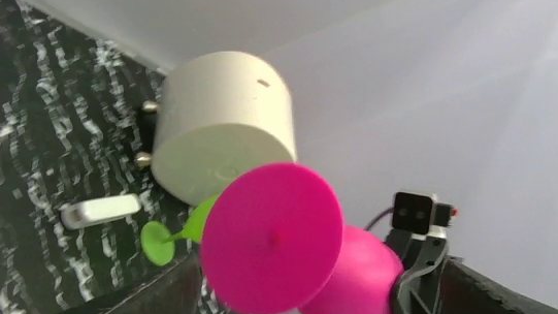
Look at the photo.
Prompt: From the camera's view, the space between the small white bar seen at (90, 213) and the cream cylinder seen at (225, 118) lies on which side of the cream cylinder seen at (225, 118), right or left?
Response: Left

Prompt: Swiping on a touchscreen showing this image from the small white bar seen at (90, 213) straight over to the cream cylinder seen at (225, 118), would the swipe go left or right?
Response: Right

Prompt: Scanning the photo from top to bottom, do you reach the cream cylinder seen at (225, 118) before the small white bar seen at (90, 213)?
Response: Yes

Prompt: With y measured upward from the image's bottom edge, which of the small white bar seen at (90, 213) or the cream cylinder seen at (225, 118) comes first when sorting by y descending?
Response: The cream cylinder

